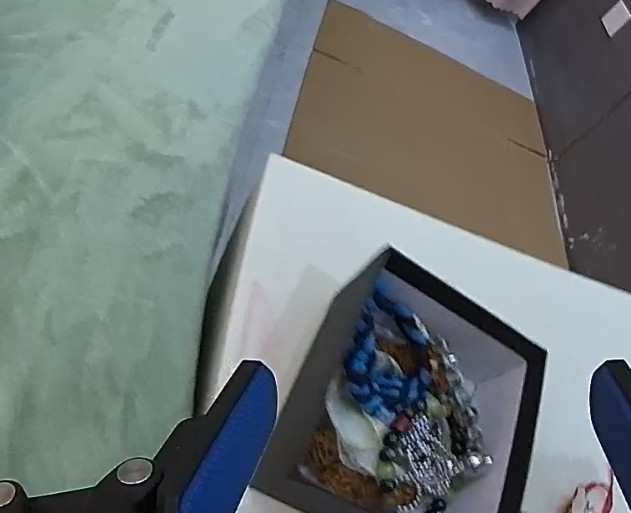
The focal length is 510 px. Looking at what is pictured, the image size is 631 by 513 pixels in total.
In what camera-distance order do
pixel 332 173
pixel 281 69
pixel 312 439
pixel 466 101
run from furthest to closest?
pixel 466 101 > pixel 281 69 > pixel 332 173 > pixel 312 439

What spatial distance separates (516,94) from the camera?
1.335m

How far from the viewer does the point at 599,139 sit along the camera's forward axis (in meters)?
1.060

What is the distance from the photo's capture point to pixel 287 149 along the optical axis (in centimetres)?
91.3

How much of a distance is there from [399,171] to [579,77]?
25.10 inches

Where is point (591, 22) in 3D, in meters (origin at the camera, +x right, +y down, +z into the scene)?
(0.749, -0.666, 1.179)

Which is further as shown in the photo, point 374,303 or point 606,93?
point 606,93

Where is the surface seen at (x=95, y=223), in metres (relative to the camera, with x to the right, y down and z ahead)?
(-0.112, -0.015, 0.241)

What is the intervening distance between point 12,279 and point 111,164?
8.3 cm

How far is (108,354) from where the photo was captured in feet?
0.713

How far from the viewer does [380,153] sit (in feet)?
3.291

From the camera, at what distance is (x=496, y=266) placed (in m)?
0.339

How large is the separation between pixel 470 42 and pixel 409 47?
28.2 centimetres

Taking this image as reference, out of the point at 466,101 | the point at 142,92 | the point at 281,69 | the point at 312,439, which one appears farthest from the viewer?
the point at 466,101

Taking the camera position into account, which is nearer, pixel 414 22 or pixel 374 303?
pixel 374 303

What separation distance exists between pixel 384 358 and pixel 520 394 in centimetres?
7.1

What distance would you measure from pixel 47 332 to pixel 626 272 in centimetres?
100.9

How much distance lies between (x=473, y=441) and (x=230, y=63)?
283mm

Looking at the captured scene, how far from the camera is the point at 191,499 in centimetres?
7.6

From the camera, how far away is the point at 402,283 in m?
0.242

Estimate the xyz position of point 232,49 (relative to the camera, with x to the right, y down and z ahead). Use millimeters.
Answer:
(-65, -146, 346)

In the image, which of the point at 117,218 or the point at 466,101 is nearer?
the point at 117,218

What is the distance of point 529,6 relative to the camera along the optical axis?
144.9 cm
